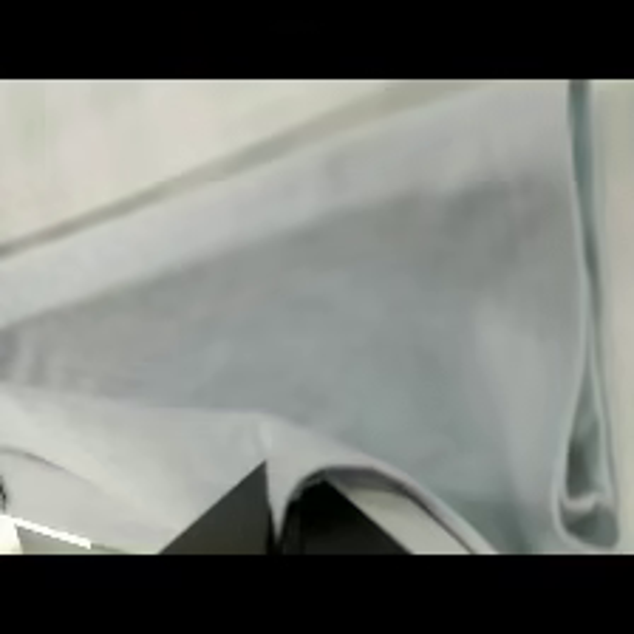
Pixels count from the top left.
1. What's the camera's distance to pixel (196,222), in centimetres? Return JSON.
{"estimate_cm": 29.5}
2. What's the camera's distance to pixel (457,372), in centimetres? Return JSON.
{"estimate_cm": 22.8}
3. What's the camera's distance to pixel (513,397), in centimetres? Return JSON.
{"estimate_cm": 21.6}
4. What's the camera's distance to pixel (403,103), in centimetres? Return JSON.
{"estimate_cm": 21.3}
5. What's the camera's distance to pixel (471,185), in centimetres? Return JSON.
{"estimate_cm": 20.5}
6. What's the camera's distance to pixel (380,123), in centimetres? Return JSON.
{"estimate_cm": 22.1}
